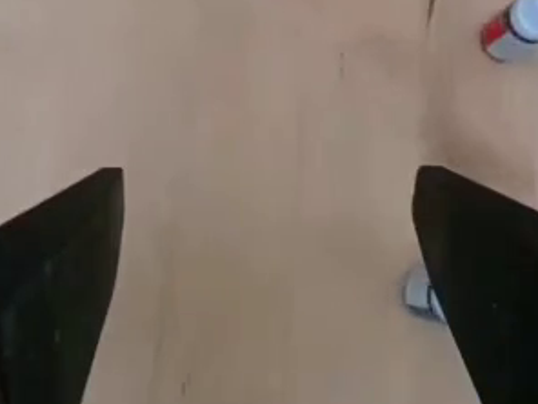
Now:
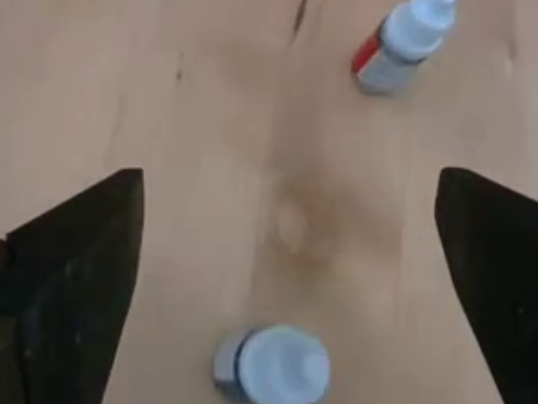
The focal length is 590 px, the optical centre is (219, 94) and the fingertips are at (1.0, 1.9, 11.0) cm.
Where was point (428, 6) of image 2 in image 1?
out of view
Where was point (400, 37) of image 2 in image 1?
[526, 23]
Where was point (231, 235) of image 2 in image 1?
[401, 195]
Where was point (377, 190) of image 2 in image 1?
[512, 143]
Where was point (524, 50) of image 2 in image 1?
out of view
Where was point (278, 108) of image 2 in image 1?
[424, 85]
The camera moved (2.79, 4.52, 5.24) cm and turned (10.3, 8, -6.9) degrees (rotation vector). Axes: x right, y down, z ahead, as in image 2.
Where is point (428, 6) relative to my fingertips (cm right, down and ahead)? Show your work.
Same point in image 1: out of view, so can't triangulate
Depth by eye ≈ 17.8 cm
Right of the camera = (x - centre x) · depth / focal length = (428 - 219) · 17.8 / 590 = 6.3 cm
Down from the camera = (y - centre y) · depth / focal length = (6 - 94) · 17.8 / 590 = -2.7 cm
From the fingertips = (right, down, depth) - fingertips = (6.3, -2.7, 17.8) - (1.0, 1.9, 11.0) = (5.3, -4.6, 6.8) cm
Is that point where the fingertips would close? no
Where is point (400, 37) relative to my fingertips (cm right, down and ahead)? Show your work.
Same point in image 1: (526, 23)
Lens distortion: small
With the camera's turn undone = (526, 23) rotated by (-10.3, -8, 6.9) degrees = (427, 161)
Parallax in y = 161 - 37 = 124 px
Pixels from centre = 161 - 94 = 67 px
Depth = (focal length · move down - pixels from centre · move ahead) / parallax = (590 · 4.52 - 67 · 5.24) / 124 = (2666.8 - 351.08) / 124 = 2315.72 / 124 = 18.7 cm
Right of the camera = (x - centre x) · depth / focal length = (400 - 219) · 18.7 / 590 = 5.7 cm
Down from the camera = (y - centre y) · depth / focal length = (37 - 94) · 18.7 / 590 = -1.8 cm
From the fingertips = (right, down, depth) - fingertips = (5.7, -1.8, 18.7) - (1.0, 1.9, 11.0) = (4.7, -3.7, 7.7) cm
Is that point where the fingertips would close? no
